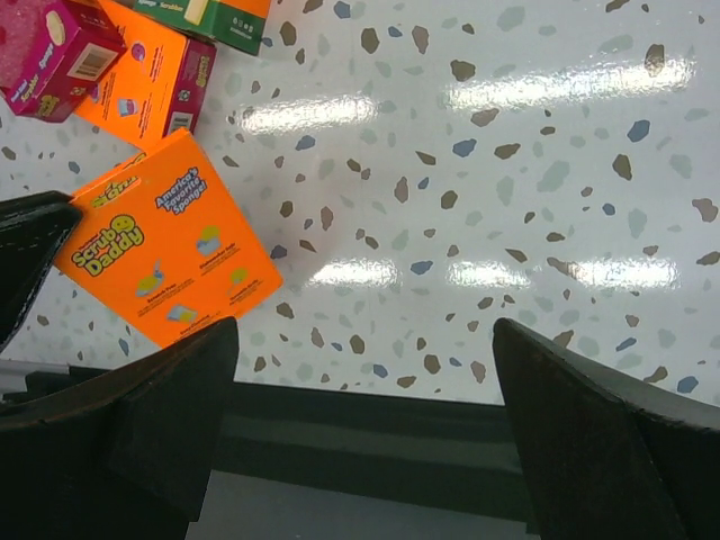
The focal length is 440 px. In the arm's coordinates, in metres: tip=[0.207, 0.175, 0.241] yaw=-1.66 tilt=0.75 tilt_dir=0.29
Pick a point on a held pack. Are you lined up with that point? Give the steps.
Held pack: pixel (170, 253)
Where the gripper would land, going straight down: (456, 247)
Offset right in the image ≈ -0.159 m
Offset up in the image ≈ 0.007 m
Image right, in the arm's axes = (cos(yaw), sin(yaw)) = (cos(-1.66), sin(-1.66)) = (-0.089, -0.996)
Image up, in the arm's axes = (-sin(yaw), cos(yaw)) = (0.996, -0.089)
Move = offset right * image right + offset up * image up = -0.159 * (-0.089, -0.996) + 0.007 * (0.996, -0.089) = (0.021, 0.158) m
Target = tip + move = (0.207, 0.175) + (0.021, 0.158) = (0.228, 0.333) m
Length of the move = sqrt(0.021^2 + 0.158^2) = 0.159 m
Lined up (within 0.02 m)? 0.159 >= 0.02, so no
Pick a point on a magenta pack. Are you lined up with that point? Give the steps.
Magenta pack: pixel (56, 51)
Where the gripper would land, going straight down: (456, 247)
Offset right in the image ≈ -0.296 m
Offset up in the image ≈ 0.150 m
Image right, in the arm's axes = (cos(yaw), sin(yaw)) = (cos(-1.66), sin(-1.66)) = (-0.089, -0.996)
Image up, in the arm's axes = (-sin(yaw), cos(yaw)) = (0.996, -0.089)
Move = offset right * image right + offset up * image up = -0.296 * (-0.089, -0.996) + 0.150 * (0.996, -0.089) = (0.176, 0.281) m
Target = tip + move = (0.207, 0.175) + (0.176, 0.281) = (0.383, 0.456) m
Length of the move = sqrt(0.176^2 + 0.281^2) = 0.332 m
Lined up (within 0.02 m)? 0.332 >= 0.02, so no
